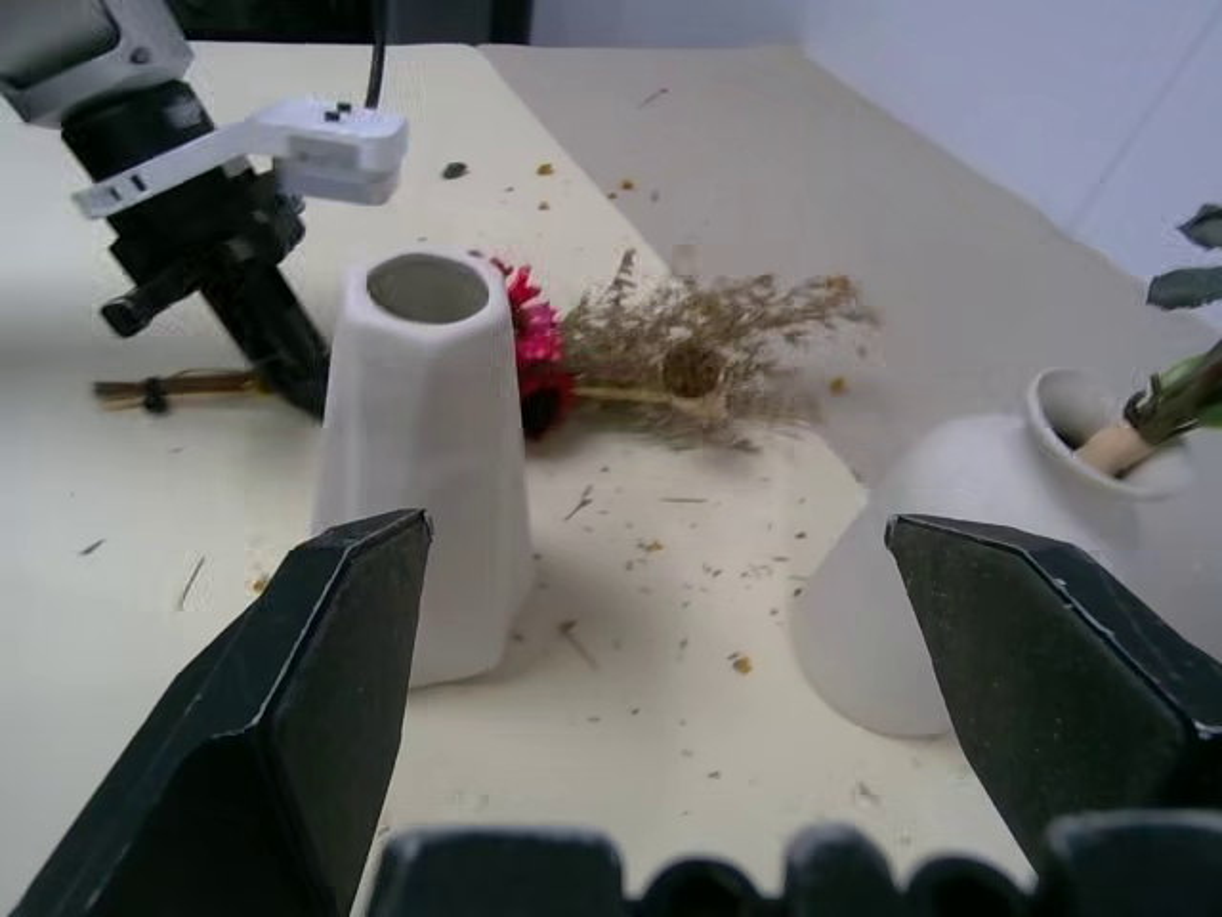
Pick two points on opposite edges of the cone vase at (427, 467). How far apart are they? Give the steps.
True size ≈ 5.8 cm
Edges: (319, 475), (523, 460)
Apparent size = √((523 - 319)² + (475 - 460)²) = 205 px
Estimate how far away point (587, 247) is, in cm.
49.1
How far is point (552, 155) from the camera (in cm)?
57.7
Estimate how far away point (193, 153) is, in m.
0.26
